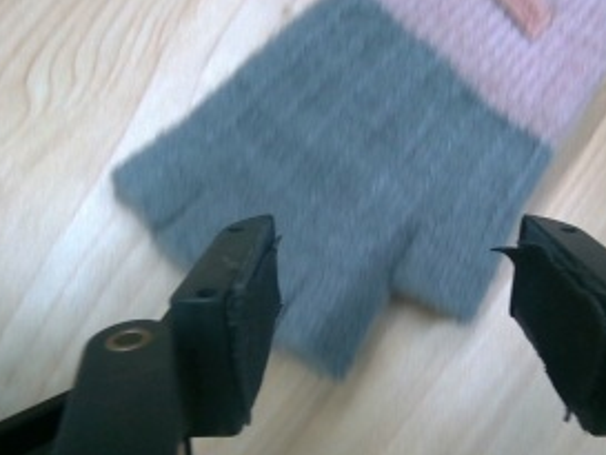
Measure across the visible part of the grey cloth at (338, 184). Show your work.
True size ≈ 11.9 cm
Edge pixels: (221, 86), (478, 302)
Apparent size = √((478 − 221)² + (302 − 86)²) = 336 px
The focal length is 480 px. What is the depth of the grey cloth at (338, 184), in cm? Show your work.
Distance from the camera = focal length × true size ÷ apparent size = 480 × 11.9 ÷ 336 = 17.0 cm
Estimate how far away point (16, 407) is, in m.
0.148
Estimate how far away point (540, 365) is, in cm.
16.8
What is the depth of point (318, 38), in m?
0.178
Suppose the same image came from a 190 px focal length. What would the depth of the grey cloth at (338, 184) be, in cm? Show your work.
Distance from the camera = focal length × true size ÷ apparent size = 190 × 11.9 ÷ 336 = 6.7 cm
